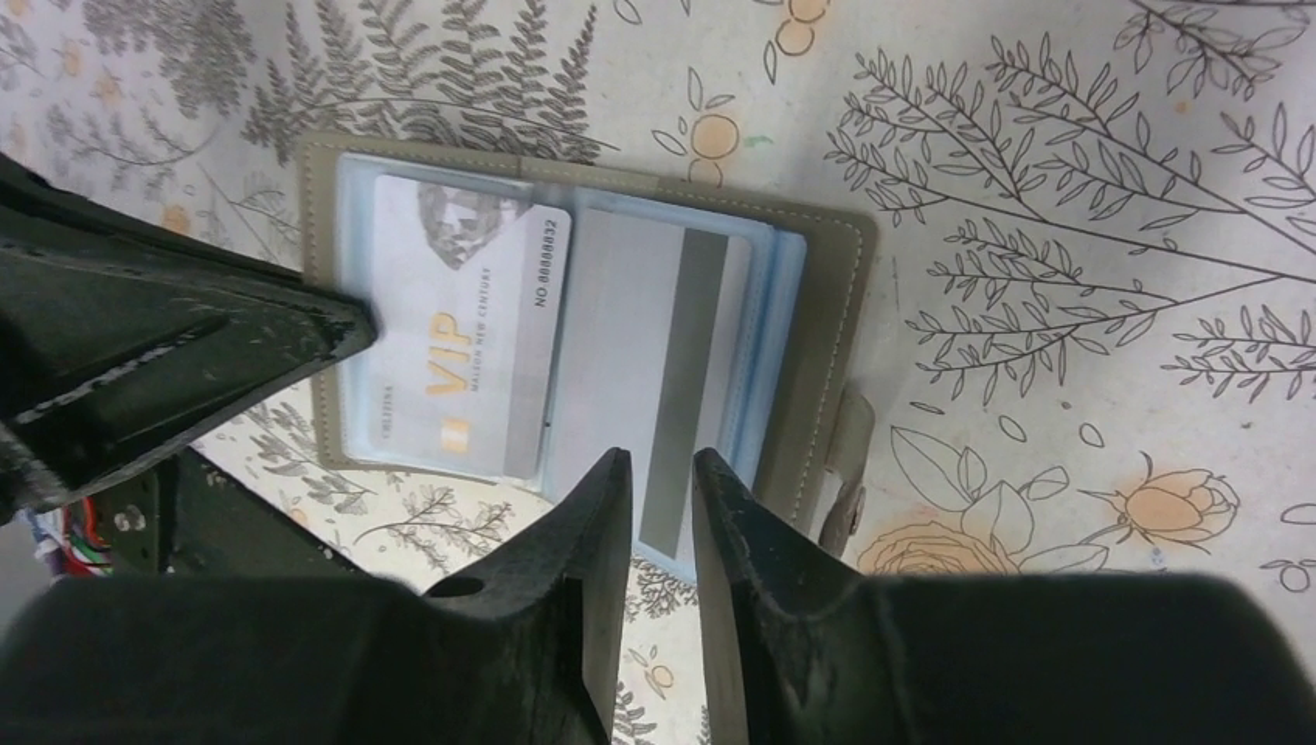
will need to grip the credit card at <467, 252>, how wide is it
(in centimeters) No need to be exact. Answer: about 5 centimeters
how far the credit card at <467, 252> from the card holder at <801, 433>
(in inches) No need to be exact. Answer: about 4 inches
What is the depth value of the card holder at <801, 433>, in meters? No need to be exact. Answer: about 0.17 meters
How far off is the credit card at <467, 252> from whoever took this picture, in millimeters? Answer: about 185 millimeters
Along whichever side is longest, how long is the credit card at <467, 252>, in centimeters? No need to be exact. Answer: about 8 centimeters
